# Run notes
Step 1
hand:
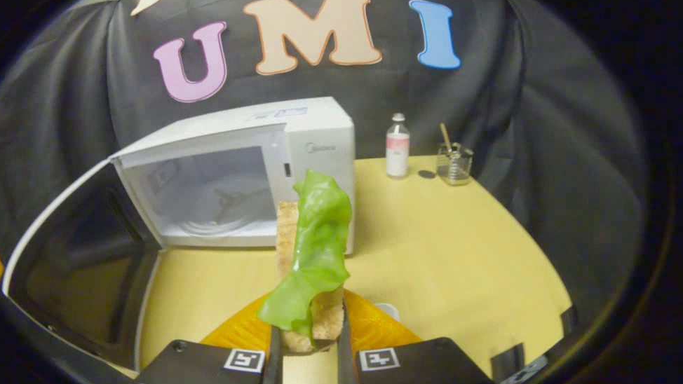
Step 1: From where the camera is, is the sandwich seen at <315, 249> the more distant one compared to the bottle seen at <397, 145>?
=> No.
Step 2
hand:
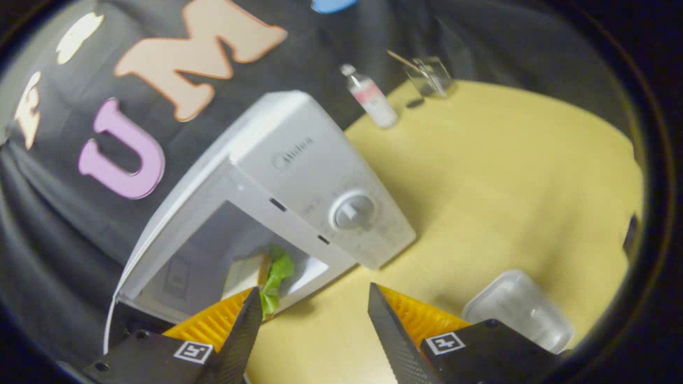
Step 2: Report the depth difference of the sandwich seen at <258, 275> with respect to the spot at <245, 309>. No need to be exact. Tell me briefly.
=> Depth difference is 0.19 metres.
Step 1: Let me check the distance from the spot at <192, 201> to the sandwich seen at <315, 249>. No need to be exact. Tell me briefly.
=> Around 0.43 metres, point to point.
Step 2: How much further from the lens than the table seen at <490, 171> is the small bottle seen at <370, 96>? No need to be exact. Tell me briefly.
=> The gap is 0.14 metres.
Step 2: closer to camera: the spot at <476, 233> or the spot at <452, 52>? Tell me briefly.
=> Looks like the spot at <476, 233>.
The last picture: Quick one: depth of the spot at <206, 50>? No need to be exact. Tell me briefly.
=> I'd say 0.35 metres.
